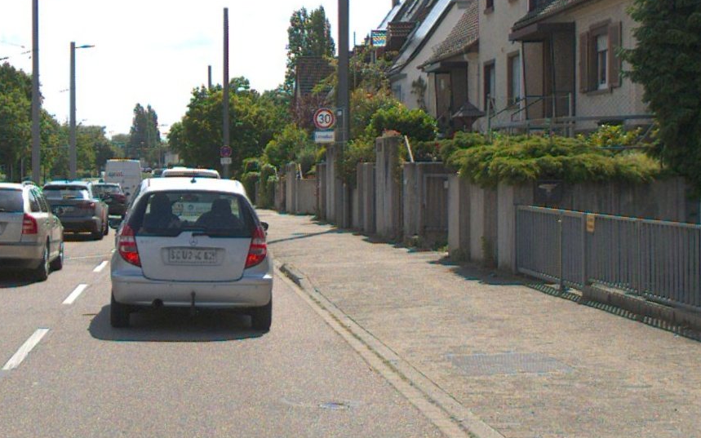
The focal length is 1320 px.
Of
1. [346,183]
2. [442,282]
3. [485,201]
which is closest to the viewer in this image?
[442,282]

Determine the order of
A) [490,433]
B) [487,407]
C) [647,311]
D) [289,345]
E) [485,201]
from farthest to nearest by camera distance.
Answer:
[485,201]
[647,311]
[289,345]
[487,407]
[490,433]

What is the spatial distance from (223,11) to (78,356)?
65285mm

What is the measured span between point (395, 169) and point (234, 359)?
20416 millimetres

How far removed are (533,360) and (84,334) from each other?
179 inches

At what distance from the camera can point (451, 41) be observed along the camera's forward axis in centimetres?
4776

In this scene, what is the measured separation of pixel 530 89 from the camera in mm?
34891

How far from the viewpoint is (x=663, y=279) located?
14445 millimetres

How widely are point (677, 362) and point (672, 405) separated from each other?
1944 mm

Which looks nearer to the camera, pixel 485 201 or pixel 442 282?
pixel 442 282

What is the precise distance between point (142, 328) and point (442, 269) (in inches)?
340

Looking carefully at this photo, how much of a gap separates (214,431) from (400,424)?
1.30 m

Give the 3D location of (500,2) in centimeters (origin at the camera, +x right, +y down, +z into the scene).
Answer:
(441, -613, 3967)

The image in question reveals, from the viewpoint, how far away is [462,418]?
902 centimetres

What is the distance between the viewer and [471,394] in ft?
32.4

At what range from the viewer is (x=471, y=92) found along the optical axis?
43824mm

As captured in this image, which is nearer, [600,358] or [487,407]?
[487,407]

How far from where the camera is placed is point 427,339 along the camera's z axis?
43.7ft

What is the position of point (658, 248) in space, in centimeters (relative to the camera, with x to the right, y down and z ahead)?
(328, 30, 1459)

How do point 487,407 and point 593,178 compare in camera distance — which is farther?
point 593,178

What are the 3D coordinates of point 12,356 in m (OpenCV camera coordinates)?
(-2.97, 1.16, 11.39)

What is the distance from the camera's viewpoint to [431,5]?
64.0m

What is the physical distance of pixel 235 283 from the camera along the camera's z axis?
13.4 metres
